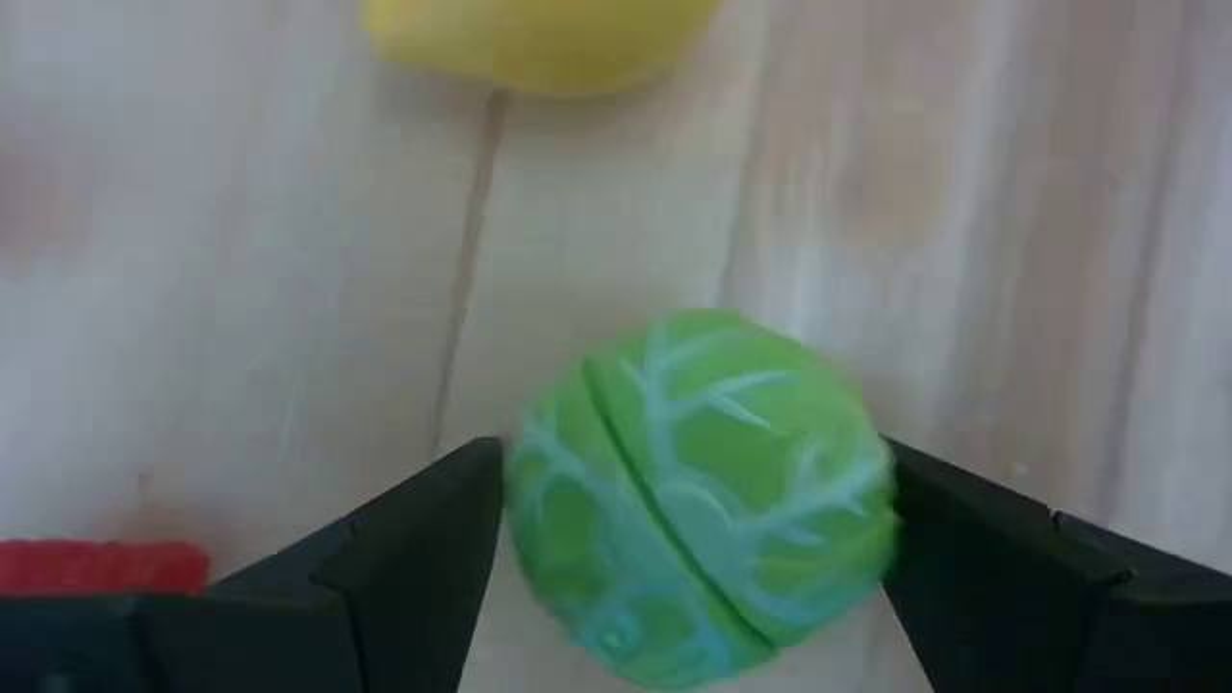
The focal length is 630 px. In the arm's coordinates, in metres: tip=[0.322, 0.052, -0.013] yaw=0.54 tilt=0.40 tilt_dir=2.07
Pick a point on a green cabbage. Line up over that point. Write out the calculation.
Green cabbage: at (703, 495)
Going straight down, the gripper lands at: (679, 457)
Error right in the image ≈ -0.001 m
Error up in the image ≈ 0.001 m
Image right, in the arm's axes = (cos(yaw), sin(yaw)) = (cos(0.54), sin(0.54)) = (0.858, 0.514)
Image up, in the arm's axes = (-sin(yaw), cos(yaw)) = (-0.514, 0.858)
Move = error right * image right + error up * image up = -0.001 * (0.858, 0.514) + 0.001 * (-0.514, 0.858) = (-0.001, 0.000) m
Target = tip + move = (0.322, 0.052) + (-0.001, 0.000) = (0.321, 0.052) m
Distance to move = sqrt((-0.001)^2 + 0.000^2) = 0.001 m
Already lined up (within 0.02 m)? 0.001 < 0.02, so yes
